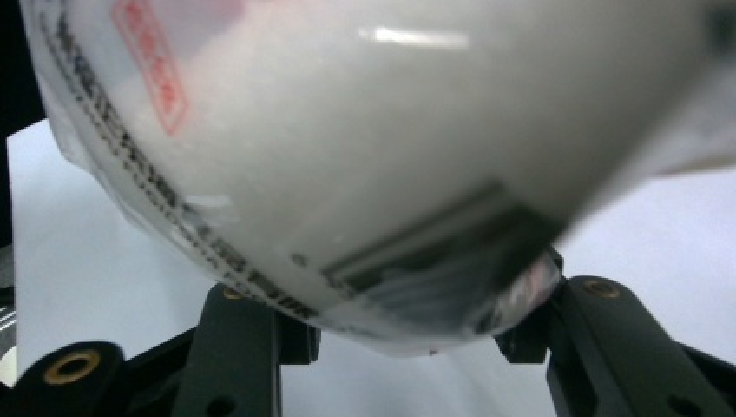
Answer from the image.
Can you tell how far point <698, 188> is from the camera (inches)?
Somewhere near 6.2 in.
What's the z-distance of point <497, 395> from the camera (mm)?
Somewhere near 124 mm.
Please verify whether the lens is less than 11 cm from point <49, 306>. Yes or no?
no
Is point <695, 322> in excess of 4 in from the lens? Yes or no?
yes
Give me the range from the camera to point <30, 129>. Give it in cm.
About 29.6 cm from the camera.
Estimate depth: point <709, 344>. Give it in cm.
Its depth is about 12.2 cm.
